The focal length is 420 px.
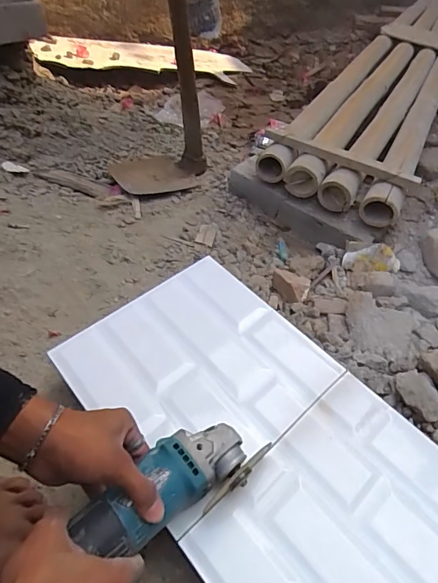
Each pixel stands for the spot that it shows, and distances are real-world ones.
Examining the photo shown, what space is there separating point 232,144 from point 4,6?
642mm

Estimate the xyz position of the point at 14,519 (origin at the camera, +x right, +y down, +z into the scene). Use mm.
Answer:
(-236, 260, 532)

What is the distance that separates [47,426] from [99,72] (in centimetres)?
122.7

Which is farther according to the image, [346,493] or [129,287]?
[129,287]

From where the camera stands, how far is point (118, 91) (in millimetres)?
1374

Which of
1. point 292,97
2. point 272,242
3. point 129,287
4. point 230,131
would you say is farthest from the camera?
point 292,97

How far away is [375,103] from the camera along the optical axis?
3.860 feet

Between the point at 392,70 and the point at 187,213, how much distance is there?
950 mm

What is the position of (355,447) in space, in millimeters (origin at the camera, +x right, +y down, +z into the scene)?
(170, 189, 542)

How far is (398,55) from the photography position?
1.421 metres

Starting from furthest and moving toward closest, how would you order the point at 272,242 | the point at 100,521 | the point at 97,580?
the point at 272,242
the point at 100,521
the point at 97,580

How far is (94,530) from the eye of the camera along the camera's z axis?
0.415 m

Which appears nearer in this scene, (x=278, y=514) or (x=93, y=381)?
(x=278, y=514)

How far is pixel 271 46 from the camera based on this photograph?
6.058 feet

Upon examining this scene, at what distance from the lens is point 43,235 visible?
0.808 m

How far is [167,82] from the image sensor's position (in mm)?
1462

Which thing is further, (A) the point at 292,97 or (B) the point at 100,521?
(A) the point at 292,97

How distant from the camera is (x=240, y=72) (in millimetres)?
1625

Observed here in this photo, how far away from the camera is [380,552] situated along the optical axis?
0.475 m

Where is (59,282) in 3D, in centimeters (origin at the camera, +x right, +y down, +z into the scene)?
(-28.1, -2.1, 75.9)

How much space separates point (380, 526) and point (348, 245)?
1.701 feet

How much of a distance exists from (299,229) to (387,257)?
21.0 cm

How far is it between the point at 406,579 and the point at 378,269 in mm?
523
